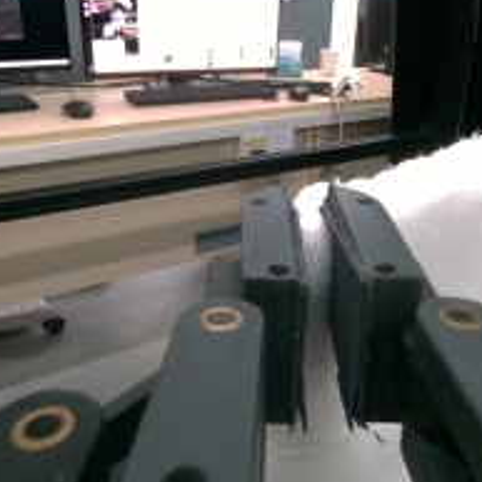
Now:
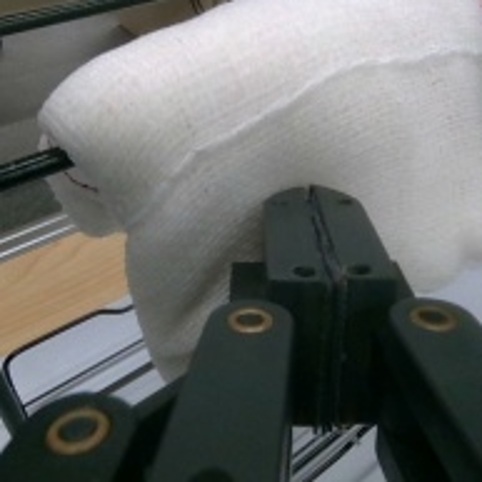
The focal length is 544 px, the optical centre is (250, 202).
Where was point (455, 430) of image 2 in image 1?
on the gripper
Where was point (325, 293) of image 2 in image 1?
on the gripper
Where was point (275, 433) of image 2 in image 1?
on the gripper
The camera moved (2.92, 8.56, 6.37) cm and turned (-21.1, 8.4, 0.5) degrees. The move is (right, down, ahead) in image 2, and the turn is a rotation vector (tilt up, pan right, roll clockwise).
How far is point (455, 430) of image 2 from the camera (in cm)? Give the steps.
Same point in image 1: it moves with the camera, so can't triangulate
Estimated depth ≈ 5.0 cm
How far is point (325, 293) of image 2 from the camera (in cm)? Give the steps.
Same point in image 1: it moves with the camera, so can't triangulate
Estimated depth ≈ 7.4 cm
